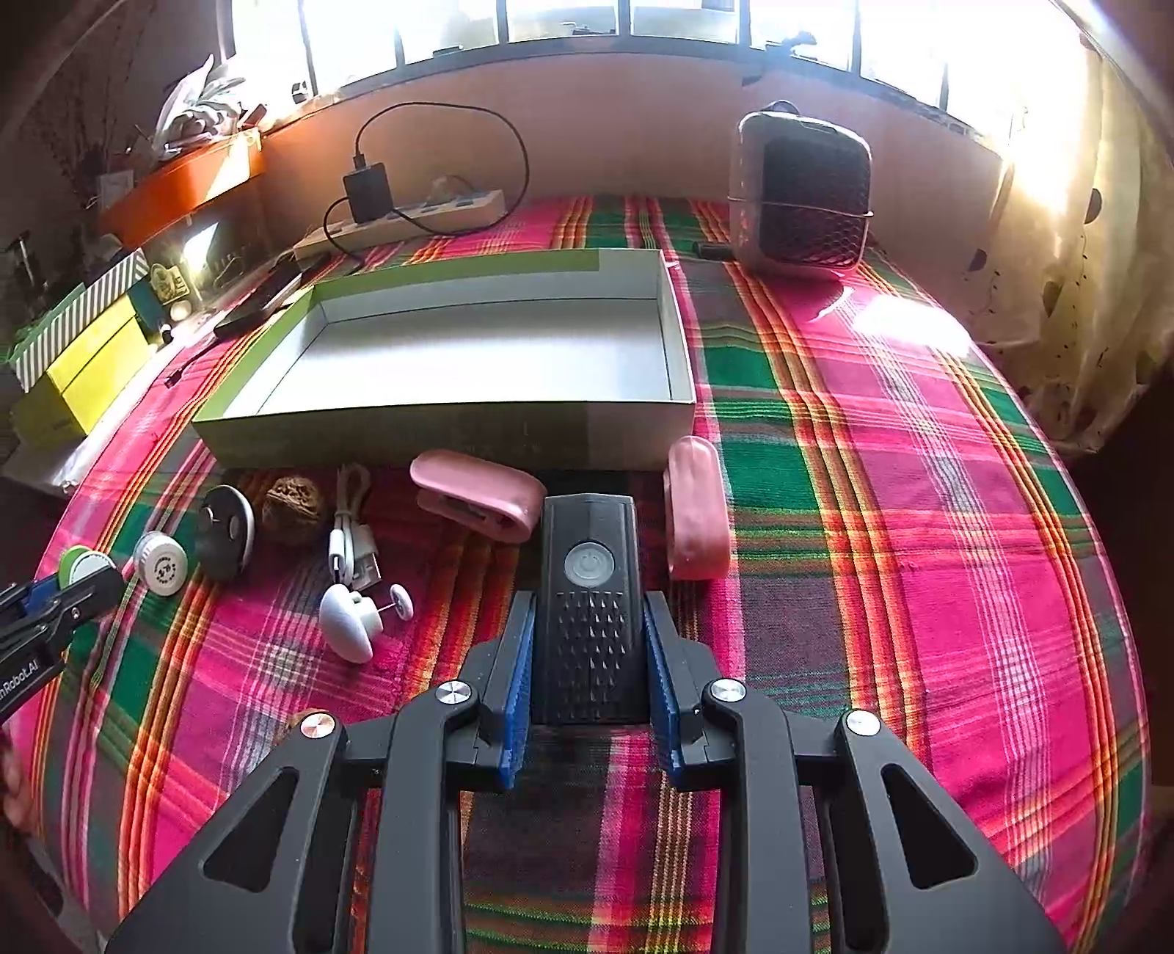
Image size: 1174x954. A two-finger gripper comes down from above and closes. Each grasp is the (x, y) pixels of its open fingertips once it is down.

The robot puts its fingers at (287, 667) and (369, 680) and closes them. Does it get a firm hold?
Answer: No

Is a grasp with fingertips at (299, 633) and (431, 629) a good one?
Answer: Yes

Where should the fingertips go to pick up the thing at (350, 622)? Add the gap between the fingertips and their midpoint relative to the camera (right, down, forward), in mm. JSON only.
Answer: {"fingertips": [[288, 637], [445, 630]], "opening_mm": 62, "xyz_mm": [-74, 47, 130]}

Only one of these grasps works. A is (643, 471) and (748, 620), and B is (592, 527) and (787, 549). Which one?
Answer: B

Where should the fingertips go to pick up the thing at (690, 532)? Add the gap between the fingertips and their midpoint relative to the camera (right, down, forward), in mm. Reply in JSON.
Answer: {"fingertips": [[631, 523], [745, 520]], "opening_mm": 41, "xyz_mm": [37, 10, 153]}

